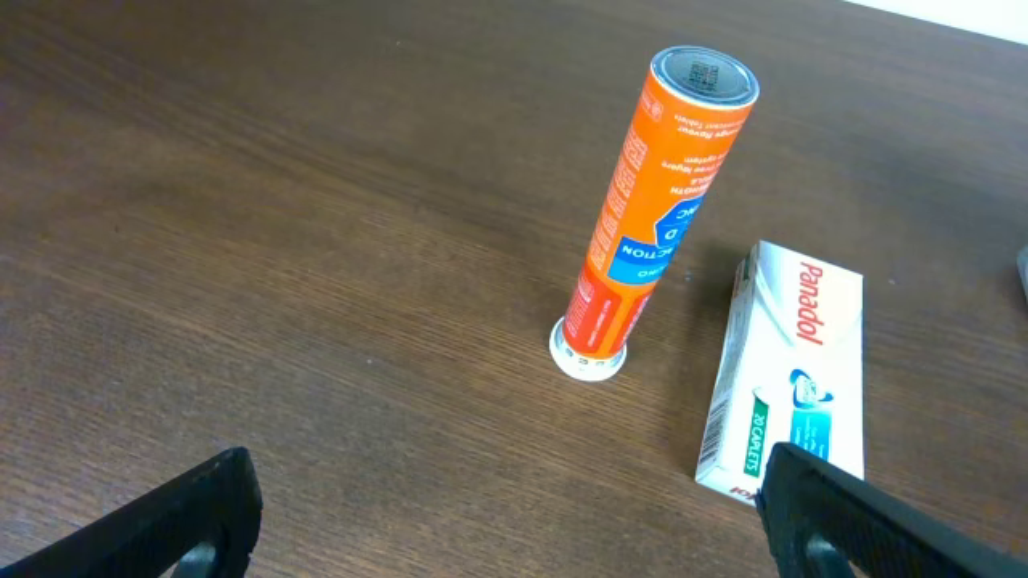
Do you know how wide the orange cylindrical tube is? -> 2.6 centimeters
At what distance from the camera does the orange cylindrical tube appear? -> 13.0 centimeters
